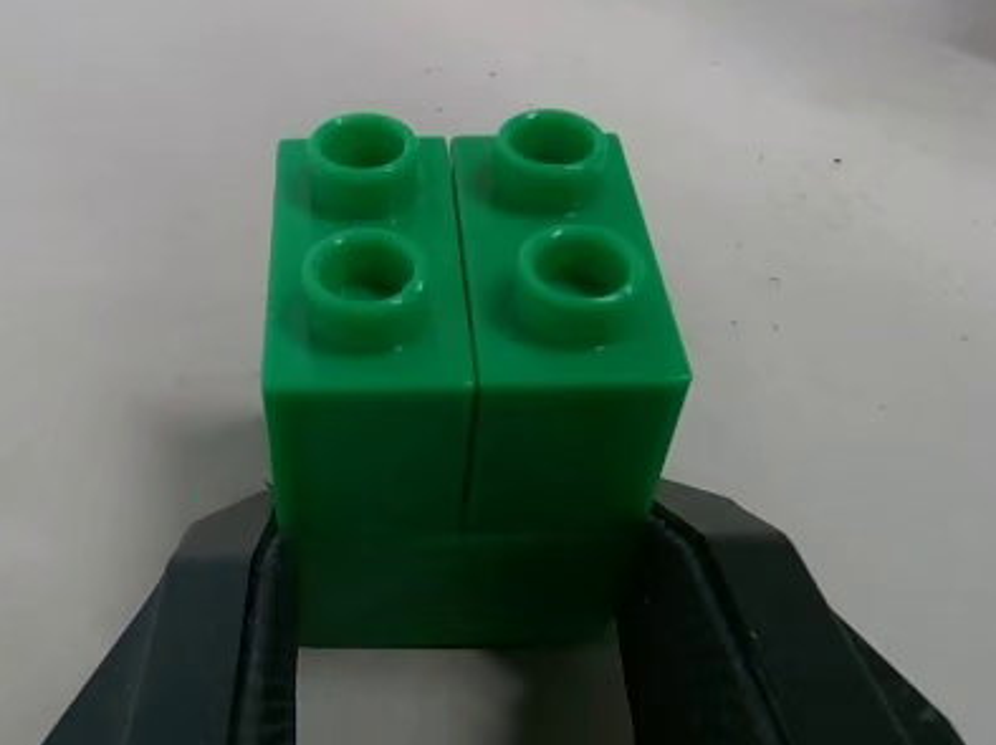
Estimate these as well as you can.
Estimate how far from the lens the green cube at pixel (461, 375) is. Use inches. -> 3.0 inches from the camera.
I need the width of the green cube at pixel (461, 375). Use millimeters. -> Maybe 33 millimeters.
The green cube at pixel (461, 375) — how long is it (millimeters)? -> Somewhere around 49 millimeters.
